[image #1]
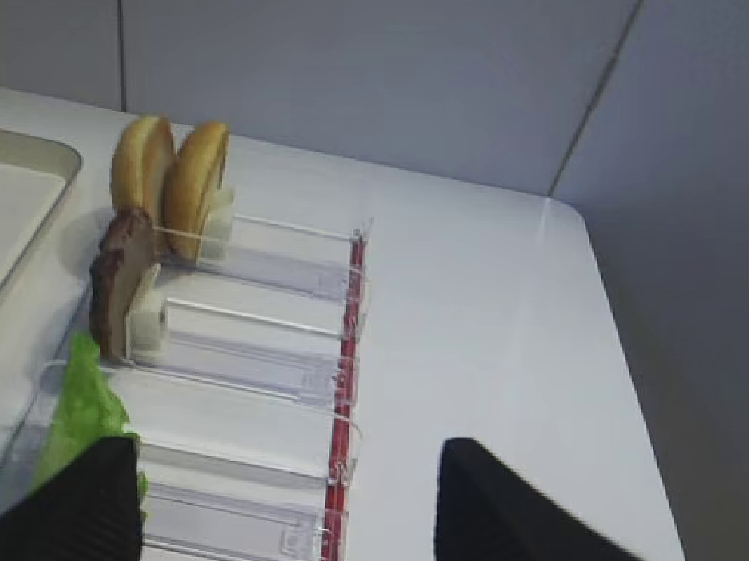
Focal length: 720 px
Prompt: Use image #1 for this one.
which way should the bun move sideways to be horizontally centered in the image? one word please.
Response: right

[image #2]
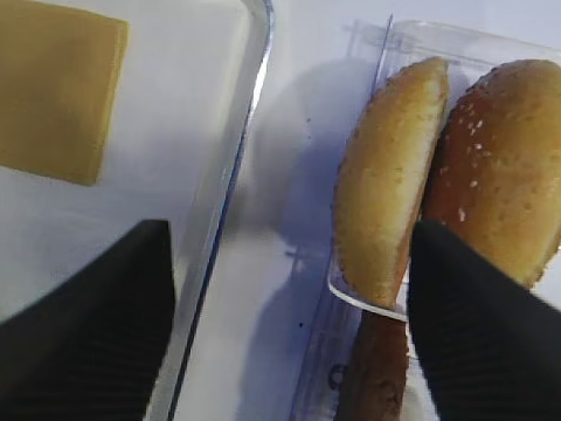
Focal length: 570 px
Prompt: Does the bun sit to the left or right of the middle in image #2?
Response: right

